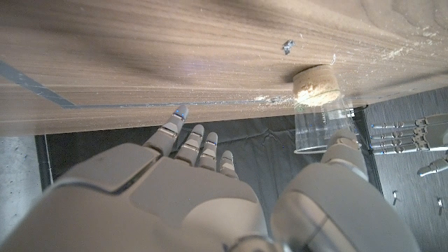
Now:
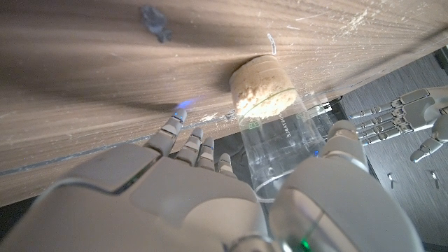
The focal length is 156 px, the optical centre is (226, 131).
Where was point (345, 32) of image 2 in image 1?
[384, 58]
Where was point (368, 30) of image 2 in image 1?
[402, 58]
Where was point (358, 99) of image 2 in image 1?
[382, 111]
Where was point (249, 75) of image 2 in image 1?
[313, 76]
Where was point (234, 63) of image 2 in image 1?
[306, 66]
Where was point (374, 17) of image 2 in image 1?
[408, 51]
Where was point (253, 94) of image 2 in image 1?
[313, 88]
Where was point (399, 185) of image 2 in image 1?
[401, 203]
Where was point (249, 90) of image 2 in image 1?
[311, 85]
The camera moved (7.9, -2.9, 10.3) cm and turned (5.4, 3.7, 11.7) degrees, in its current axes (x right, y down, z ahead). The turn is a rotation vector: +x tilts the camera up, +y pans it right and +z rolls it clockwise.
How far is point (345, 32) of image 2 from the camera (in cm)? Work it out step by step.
In image 1: (384, 58)
Lens distortion: small, but non-square pixels can throw off triangulation
Estimated depth ≈ 18.1 cm
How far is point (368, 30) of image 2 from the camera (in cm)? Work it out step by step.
In image 1: (402, 58)
Lens distortion: small, but non-square pixels can throw off triangulation
Estimated depth ≈ 20.0 cm
